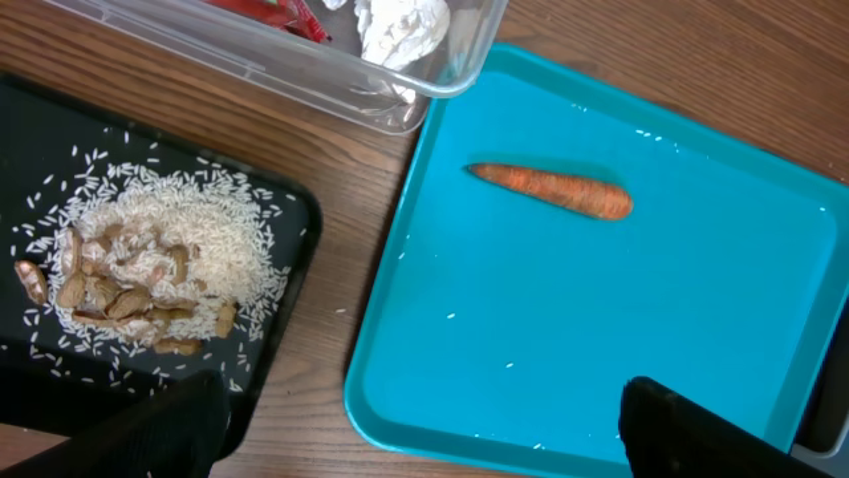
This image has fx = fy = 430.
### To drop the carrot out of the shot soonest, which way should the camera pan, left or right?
left

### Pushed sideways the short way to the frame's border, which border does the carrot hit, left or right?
right

